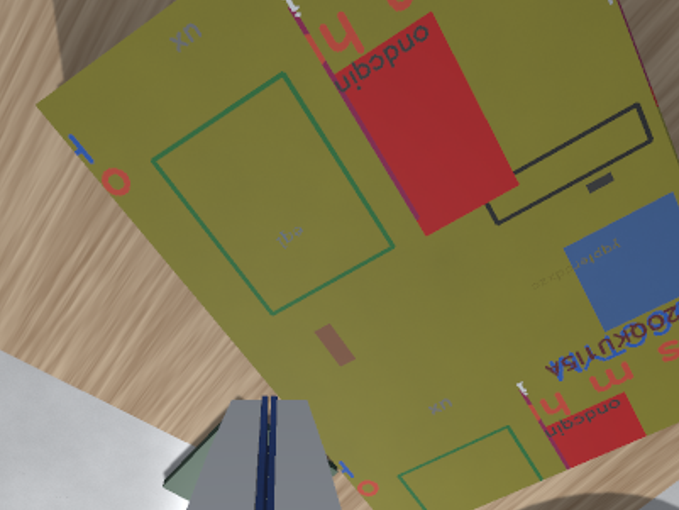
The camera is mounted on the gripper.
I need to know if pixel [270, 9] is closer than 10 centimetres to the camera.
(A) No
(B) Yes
(A)
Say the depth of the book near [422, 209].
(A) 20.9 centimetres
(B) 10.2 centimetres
(A)
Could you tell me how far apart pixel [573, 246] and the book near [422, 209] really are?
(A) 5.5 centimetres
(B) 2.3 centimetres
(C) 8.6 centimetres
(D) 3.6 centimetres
(A)
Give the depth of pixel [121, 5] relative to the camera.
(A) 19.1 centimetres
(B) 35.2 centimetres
(A)
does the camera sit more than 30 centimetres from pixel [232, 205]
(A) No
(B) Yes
(A)
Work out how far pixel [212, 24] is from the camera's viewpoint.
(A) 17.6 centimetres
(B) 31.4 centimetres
(A)
